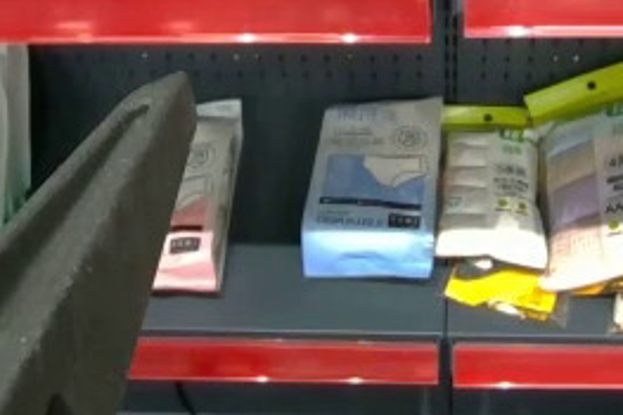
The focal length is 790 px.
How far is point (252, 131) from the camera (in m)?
0.82
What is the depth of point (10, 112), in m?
0.76
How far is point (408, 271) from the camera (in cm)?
70.9
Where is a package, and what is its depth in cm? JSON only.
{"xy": [368, 216], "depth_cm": 71.2}
